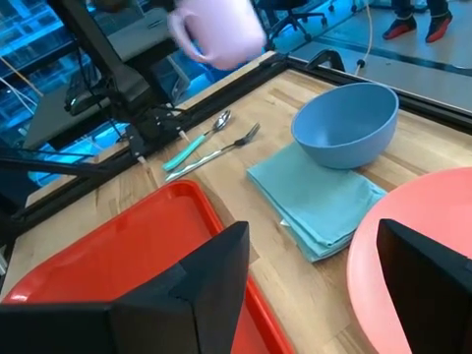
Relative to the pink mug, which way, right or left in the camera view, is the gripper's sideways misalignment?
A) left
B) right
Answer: B
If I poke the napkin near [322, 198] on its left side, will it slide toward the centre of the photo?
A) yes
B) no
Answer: B
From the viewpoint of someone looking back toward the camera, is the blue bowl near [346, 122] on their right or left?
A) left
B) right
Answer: A
